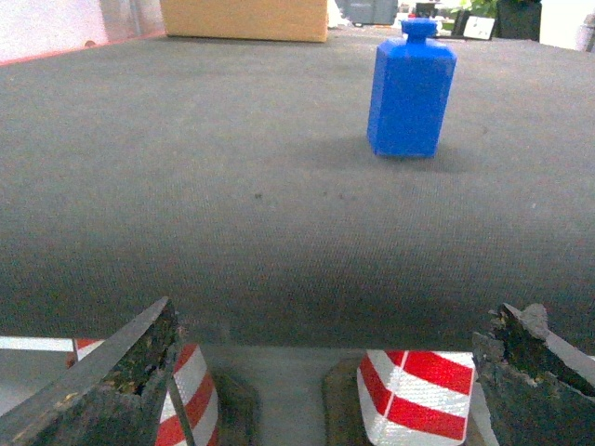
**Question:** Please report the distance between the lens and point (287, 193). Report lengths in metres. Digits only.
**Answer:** 0.226

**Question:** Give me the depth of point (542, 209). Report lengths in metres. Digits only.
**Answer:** 0.220

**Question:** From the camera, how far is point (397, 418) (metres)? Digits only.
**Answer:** 0.766

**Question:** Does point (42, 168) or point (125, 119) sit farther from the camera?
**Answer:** point (125, 119)

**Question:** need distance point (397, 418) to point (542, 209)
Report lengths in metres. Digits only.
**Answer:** 0.676

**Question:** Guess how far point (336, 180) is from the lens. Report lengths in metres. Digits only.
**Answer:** 0.242

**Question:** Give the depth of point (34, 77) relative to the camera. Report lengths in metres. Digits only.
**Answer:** 0.502

